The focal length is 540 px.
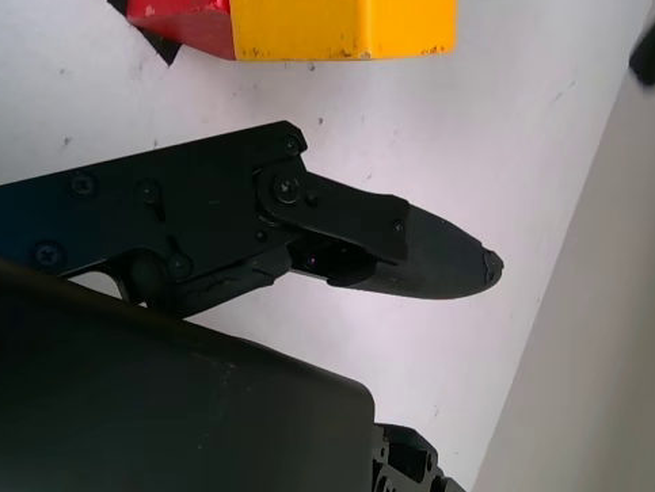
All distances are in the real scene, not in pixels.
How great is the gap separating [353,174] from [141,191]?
0.709 ft

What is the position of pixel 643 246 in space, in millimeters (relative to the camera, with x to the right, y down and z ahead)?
(528, 0, 883)

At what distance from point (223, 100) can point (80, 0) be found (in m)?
0.062

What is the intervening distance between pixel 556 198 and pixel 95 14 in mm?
585

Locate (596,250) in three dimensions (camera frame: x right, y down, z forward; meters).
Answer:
(0.419, 0.006, 0.826)

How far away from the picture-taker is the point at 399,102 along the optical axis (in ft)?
1.032

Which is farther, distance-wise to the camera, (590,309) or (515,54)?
(590,309)

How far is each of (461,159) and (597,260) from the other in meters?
0.548

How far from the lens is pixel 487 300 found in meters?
0.514

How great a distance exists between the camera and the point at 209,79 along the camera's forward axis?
20.3 cm

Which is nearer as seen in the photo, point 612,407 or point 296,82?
point 296,82

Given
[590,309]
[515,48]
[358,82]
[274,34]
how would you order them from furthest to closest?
[590,309] > [515,48] > [358,82] > [274,34]

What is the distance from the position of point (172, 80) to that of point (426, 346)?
301 millimetres

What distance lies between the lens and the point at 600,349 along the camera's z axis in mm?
810

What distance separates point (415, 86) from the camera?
1.067 feet

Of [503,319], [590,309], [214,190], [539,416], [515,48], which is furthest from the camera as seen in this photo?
[590,309]

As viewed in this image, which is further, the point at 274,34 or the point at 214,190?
the point at 274,34

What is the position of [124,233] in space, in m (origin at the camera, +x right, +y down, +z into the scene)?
(-0.031, -0.002, 0.080)

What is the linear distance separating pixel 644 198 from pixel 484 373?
21.51 inches

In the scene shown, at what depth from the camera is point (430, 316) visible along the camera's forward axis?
0.417 metres

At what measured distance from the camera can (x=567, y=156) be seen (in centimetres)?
63.6

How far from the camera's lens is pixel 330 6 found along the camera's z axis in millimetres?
124

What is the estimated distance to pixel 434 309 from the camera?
419 mm
